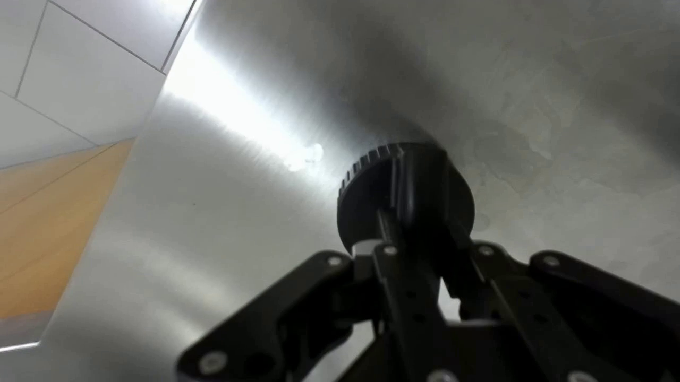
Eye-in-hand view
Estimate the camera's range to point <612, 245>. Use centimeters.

Depth: 23.8 cm.

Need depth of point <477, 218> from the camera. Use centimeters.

Close to 23.2 cm.

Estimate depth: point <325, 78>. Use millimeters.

The depth is 194 mm.

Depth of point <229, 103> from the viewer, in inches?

Estimated at 7.9 in.

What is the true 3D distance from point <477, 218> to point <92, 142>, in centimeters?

Around 116.9 cm, point to point.

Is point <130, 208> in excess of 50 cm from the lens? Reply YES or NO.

NO

